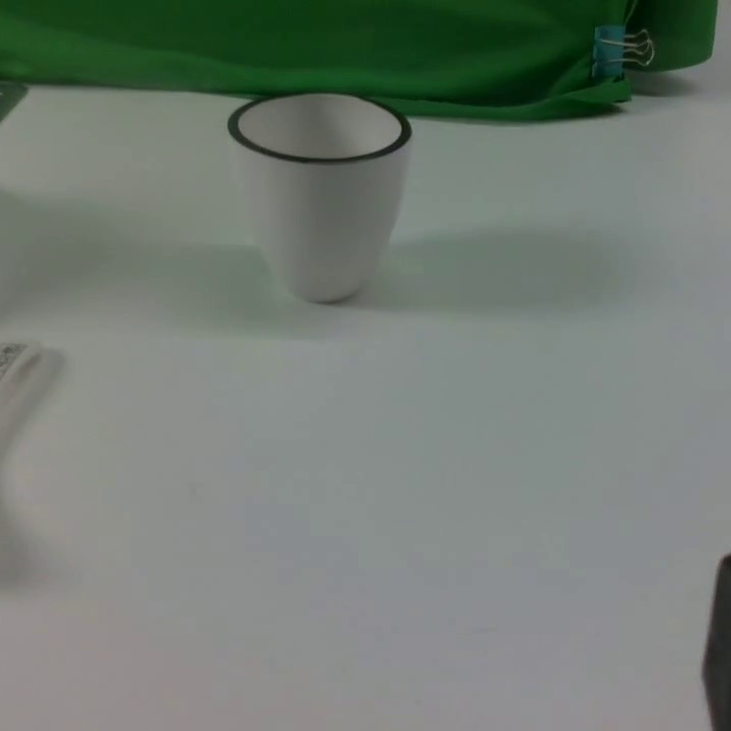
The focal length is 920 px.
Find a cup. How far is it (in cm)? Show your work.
Position in the image: (339, 219)
Edges: (315, 94), (342, 298)
Size in the image = √((342 - 315)² + (298 - 94)²) = 206 px
True size ≈ 9.3 cm
Depth = focal length · true size / size in the image = 920 · 9.3 / 206 = 41.5 cm
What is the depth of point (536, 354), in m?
0.41
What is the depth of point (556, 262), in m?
0.47
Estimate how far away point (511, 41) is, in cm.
60.5
